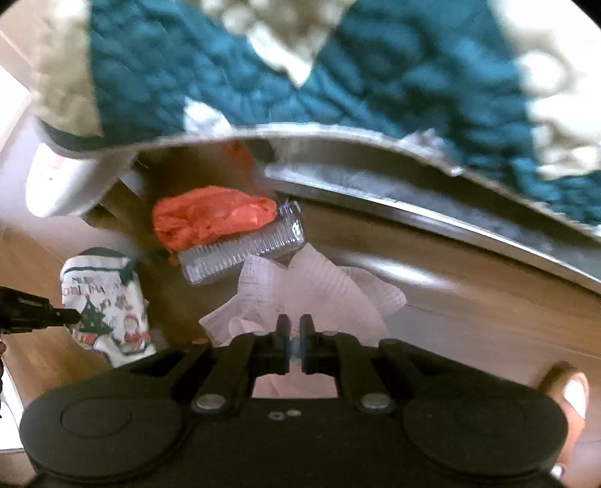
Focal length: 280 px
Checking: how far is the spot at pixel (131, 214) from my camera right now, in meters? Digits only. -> 0.378
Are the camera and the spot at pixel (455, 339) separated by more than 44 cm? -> no
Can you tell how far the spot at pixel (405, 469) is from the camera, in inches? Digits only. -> 1.4
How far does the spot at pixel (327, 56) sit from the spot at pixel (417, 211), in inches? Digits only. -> 6.5
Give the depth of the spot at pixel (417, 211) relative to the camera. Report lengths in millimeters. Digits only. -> 229
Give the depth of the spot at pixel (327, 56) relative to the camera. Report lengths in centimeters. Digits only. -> 10.0
